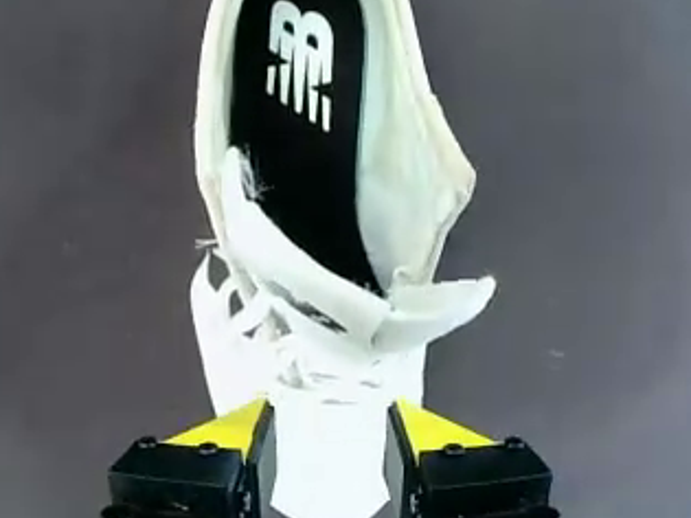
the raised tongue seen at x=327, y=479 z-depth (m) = 0.184
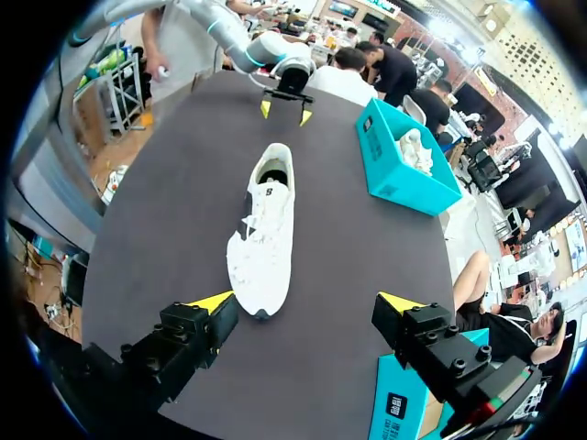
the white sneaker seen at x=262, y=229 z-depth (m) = 0.286
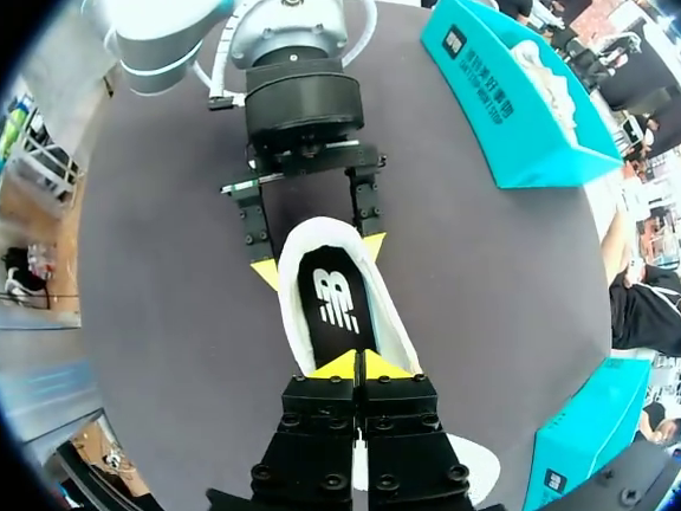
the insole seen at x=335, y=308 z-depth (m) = 0.210
